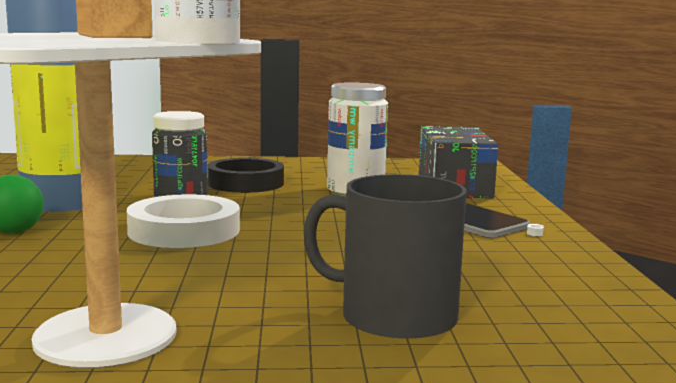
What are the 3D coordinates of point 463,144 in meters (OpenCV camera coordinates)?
(0.151, -0.056, 0.925)

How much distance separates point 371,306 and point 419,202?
8.4 centimetres

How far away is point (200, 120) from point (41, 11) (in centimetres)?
19.5

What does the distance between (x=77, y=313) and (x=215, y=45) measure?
22.1 centimetres

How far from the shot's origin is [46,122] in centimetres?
81.6

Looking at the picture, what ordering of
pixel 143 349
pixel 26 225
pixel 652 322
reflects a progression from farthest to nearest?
pixel 26 225 → pixel 652 322 → pixel 143 349

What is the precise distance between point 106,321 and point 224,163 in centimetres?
49.8

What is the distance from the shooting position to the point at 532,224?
80.2 centimetres

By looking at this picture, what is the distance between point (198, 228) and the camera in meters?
0.730

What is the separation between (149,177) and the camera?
3.305 ft

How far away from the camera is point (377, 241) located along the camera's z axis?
53.2 centimetres

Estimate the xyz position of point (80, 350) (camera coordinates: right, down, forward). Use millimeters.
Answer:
(-163, 101, 498)

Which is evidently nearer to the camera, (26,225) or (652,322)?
(652,322)

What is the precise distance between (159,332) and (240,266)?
16.2cm

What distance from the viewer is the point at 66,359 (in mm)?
490

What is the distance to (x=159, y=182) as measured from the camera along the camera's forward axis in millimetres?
877

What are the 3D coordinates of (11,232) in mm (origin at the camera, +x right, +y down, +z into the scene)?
(-310, 39, 748)

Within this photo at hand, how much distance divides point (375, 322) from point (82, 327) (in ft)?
0.656

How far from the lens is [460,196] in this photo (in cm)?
53.8

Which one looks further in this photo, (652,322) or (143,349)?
(652,322)

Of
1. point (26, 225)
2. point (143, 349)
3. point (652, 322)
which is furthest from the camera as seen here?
point (26, 225)

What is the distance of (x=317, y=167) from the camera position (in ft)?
3.586

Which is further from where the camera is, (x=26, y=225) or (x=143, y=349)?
(x=26, y=225)
